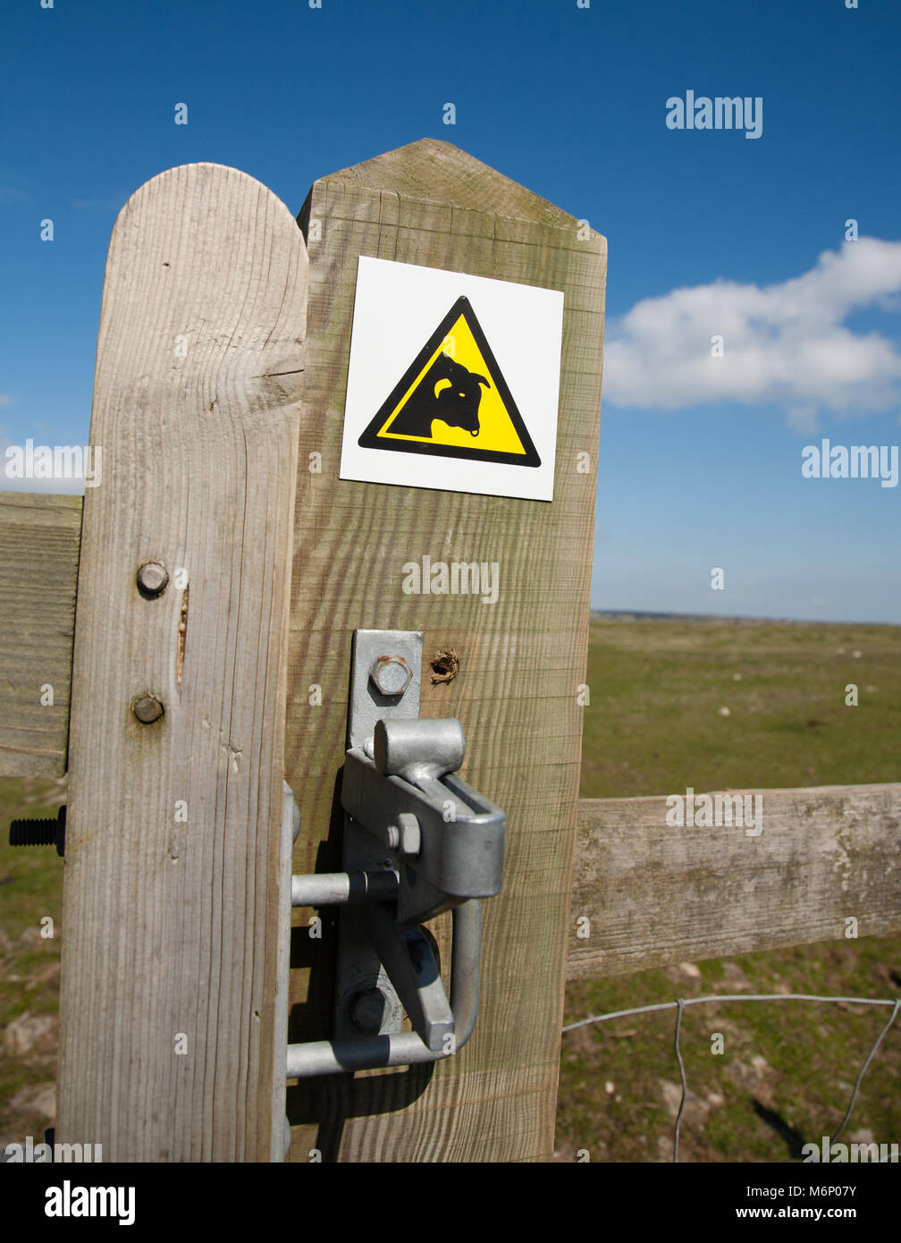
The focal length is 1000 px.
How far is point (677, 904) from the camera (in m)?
0.62
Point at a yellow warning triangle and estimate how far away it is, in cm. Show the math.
Location: (454, 401)
Endpoints: (423, 346), (486, 460)
Size in the image = √((486 − 423)² + (460 − 346)²) = 130 px
Real size ≈ 6.6 cm
Depth = focal length × real size / size in the image = 1000 × 6.6 / 130 = 50.8 cm
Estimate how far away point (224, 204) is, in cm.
42.6
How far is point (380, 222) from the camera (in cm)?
49.8
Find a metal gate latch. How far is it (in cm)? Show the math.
Location: (403, 873)
Endpoints: (395, 1063), (407, 630)
Size in the image = √((407 − 395)² + (1063 − 630)²) = 433 px
Real size ≈ 19.6 cm
Depth = focal length × real size / size in the image = 1000 × 19.6 / 433 = 45.3 cm
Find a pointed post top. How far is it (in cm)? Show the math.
Location: (449, 183)
Endpoints: (320, 178), (573, 217)
Size in the image = √((573 − 320)² + (217 − 178)²) = 256 px
Real size ≈ 13.4 cm
Depth = focal length × real size / size in the image = 1000 × 13.4 / 256 = 52.3 cm
